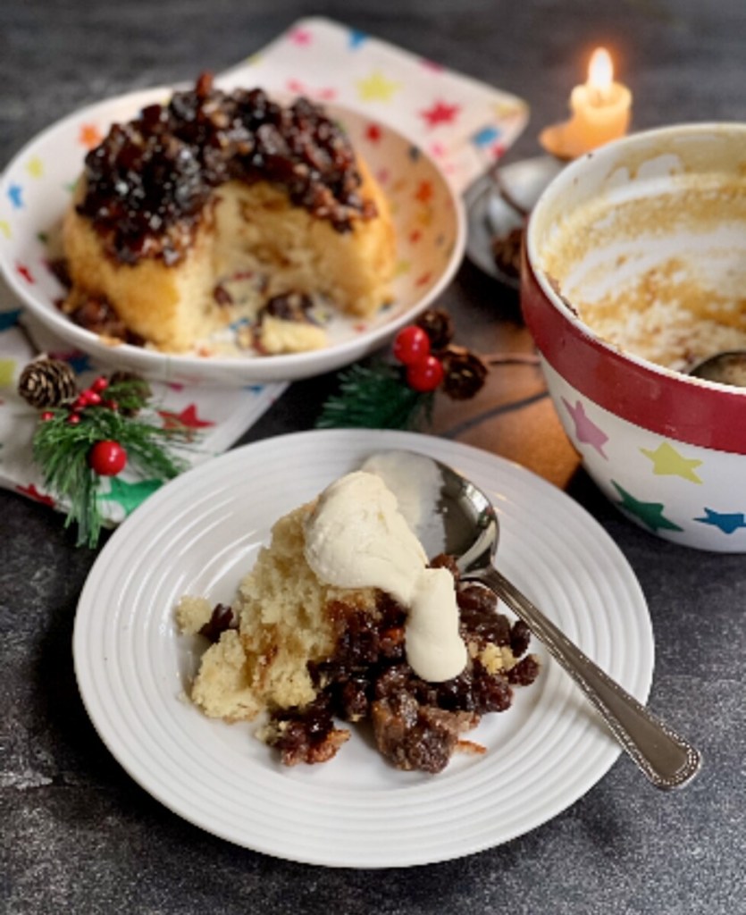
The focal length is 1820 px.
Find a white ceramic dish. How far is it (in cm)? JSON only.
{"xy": [358, 777], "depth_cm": 66.6}
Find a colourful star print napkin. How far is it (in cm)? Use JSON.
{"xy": [390, 94], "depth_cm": 104.4}
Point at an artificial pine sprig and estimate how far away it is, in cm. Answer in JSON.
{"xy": [406, 380], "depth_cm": 81.5}
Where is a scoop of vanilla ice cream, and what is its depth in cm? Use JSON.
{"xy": [386, 566], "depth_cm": 67.4}
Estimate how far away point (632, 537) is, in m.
0.774
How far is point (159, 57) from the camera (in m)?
1.087
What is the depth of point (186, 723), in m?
0.671
